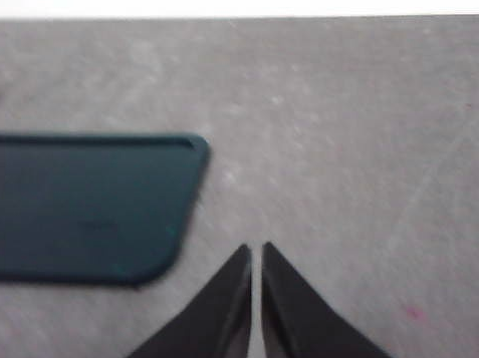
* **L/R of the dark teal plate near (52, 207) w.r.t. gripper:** left
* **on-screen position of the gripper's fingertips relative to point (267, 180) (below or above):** below
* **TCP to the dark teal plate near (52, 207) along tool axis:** 0.191 m
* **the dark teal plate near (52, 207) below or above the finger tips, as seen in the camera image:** above
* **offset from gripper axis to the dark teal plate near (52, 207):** left 0.148 m, then down 0.087 m
